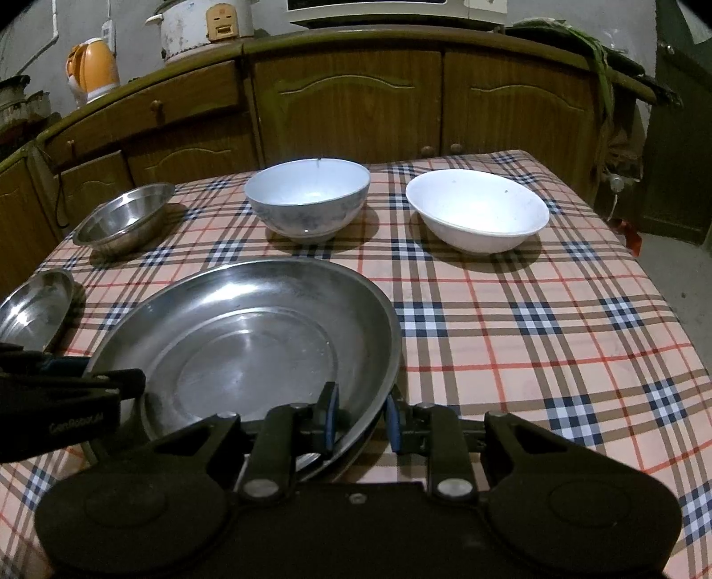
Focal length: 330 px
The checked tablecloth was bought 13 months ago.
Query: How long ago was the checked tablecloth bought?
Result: 13 months ago
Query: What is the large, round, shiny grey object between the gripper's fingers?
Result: A metal basin
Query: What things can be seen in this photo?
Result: There are white bowls, metal bowls, a large metal basin, a checked tablecloth, wooden cupboards, an orange and white jug and a black gripper.
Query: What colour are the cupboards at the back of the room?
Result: The cupboards are brown.
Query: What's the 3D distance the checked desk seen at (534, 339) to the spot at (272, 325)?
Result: Around 0.203 metres, point to point.
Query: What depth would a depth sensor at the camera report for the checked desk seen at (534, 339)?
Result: Approximately 0.239 metres.
